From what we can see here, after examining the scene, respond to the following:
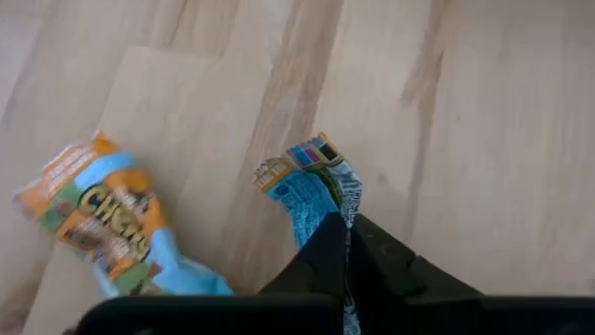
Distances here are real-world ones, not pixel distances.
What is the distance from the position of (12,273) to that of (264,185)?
0.116 m

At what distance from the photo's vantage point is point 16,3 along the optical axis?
16.7 cm

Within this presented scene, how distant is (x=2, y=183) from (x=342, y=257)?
0.522ft

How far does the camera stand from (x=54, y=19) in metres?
0.163

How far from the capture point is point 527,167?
0.124 meters

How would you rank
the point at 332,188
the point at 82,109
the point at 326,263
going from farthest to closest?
the point at 82,109, the point at 332,188, the point at 326,263

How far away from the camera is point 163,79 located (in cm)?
15.0

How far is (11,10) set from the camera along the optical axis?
167mm

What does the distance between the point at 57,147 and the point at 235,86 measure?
8.3cm

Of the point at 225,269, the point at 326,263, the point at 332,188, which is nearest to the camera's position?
the point at 326,263

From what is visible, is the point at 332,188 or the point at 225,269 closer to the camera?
the point at 332,188

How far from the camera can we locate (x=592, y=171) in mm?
121

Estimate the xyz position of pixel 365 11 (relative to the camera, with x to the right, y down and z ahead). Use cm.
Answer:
(2.9, -6.7, 14.4)

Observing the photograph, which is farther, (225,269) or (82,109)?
(82,109)

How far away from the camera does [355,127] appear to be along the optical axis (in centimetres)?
13.5

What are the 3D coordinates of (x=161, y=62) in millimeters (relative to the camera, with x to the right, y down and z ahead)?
(-60, -46, 151)

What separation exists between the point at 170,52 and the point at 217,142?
1.89 inches

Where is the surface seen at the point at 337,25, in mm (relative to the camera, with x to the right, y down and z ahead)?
(17, -61, 144)

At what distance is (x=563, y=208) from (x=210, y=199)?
0.136 metres

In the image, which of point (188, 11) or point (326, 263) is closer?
point (326, 263)

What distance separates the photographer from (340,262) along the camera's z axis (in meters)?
0.070

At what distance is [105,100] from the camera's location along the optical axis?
15.2 cm

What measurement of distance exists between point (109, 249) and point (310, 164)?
0.269 feet
